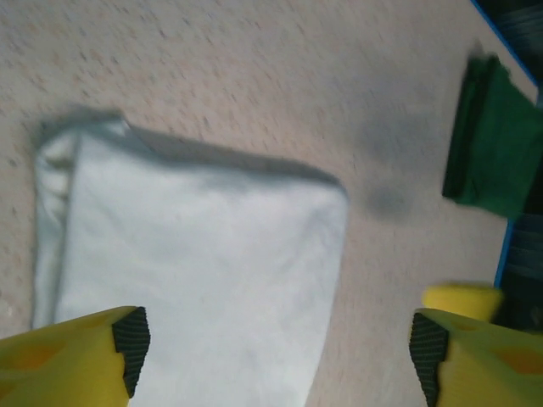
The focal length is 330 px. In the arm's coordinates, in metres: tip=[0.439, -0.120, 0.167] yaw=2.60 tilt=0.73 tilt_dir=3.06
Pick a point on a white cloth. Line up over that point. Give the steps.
White cloth: pixel (226, 252)
Going straight down, the gripper lands at: (134, 229)
Gap right in the image ~ 0.063 m
Gap up in the image ~ -0.026 m
Image right, in the arm's axes = (cos(yaw), sin(yaw)) = (cos(2.60), sin(2.60)) = (-0.857, 0.516)
Image up, in the arm's axes = (-sin(yaw), cos(yaw)) = (-0.516, -0.857)
Move = gap right * image right + gap up * image up = 0.063 * (-0.857, 0.516) + (-0.026) * (-0.516, -0.857) = (-0.041, 0.055) m
New position = tip + move = (0.439, -0.120) + (-0.041, 0.055) = (0.398, -0.065) m
Distance to move = sqrt((-0.041)**2 + 0.055**2) = 0.069 m
Lined up to begin with (within 0.02 m)? 0.069 >= 0.02, so no
